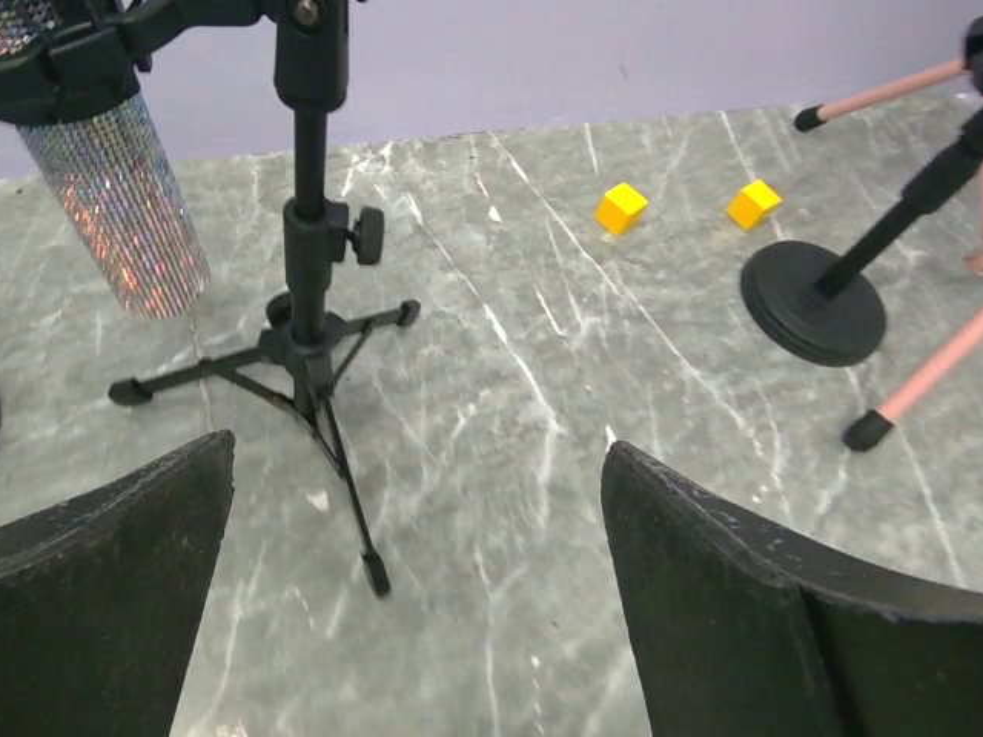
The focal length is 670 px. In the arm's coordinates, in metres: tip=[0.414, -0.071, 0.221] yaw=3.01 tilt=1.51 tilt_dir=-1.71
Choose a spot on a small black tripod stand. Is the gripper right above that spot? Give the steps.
Small black tripod stand: at (307, 330)
Going straight down, the gripper lands at: (360, 658)
Offset right in the image ~ -0.039 m
Offset up in the image ~ 0.110 m
Image right, in the arm's axes = (cos(yaw), sin(yaw)) = (cos(3.01), sin(3.01)) = (-0.991, 0.131)
Image up, in the arm's axes = (-sin(yaw), cos(yaw)) = (-0.131, -0.991)
Move = offset right * image right + offset up * image up = -0.039 * (-0.991, 0.131) + 0.110 * (-0.131, -0.991) = (0.024, -0.114) m
Target = tip + move = (0.414, -0.071) + (0.024, -0.114) = (0.438, -0.185) m
Length of the move = sqrt(0.024**2 + (-0.114)**2) = 0.116 m
Lined up (within 0.02 m)? 0.116 >= 0.02, so no
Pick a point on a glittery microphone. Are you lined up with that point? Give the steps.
Glittery microphone: at (99, 154)
Going straight down, the gripper lands at: (360, 658)
Offset right in the image ~ -0.101 m
Offset up in the image ~ 0.099 m
Image right, in the arm's axes = (cos(yaw), sin(yaw)) = (cos(3.01), sin(3.01)) = (-0.991, 0.131)
Image up, in the arm's axes = (-sin(yaw), cos(yaw)) = (-0.131, -0.991)
Move = offset right * image right + offset up * image up = -0.101 * (-0.991, 0.131) + 0.099 * (-0.131, -0.991) = (0.087, -0.111) m
Target = tip + move = (0.414, -0.071) + (0.087, -0.111) = (0.501, -0.182) m
Length of the move = sqrt(0.087**2 + (-0.111)**2) = 0.141 m
Lined up (within 0.02 m)? 0.141 >= 0.02, so no
